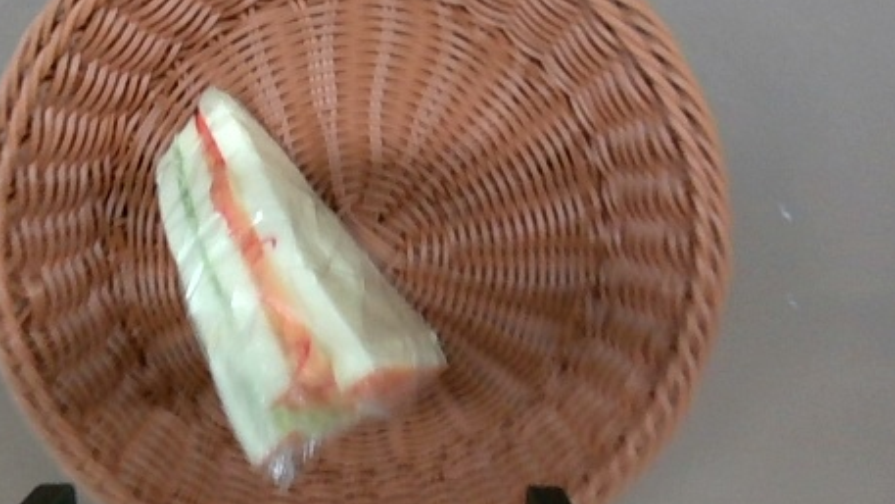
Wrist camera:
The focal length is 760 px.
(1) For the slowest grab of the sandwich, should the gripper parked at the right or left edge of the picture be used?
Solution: right
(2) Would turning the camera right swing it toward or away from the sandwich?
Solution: away from
